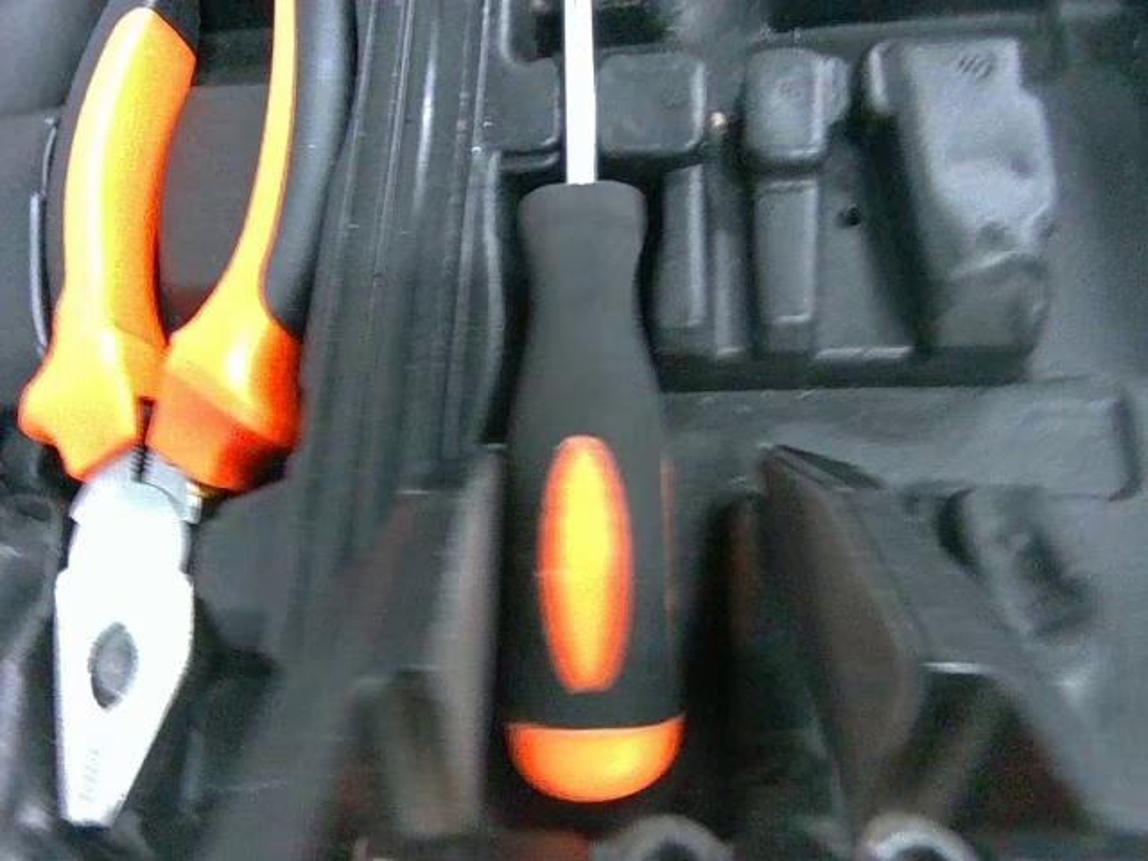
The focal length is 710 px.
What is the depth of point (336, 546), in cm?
9.6
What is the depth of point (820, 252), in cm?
10.8
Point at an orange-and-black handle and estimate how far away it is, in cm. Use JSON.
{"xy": [596, 725], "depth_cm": 7.8}
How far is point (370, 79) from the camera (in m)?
0.112
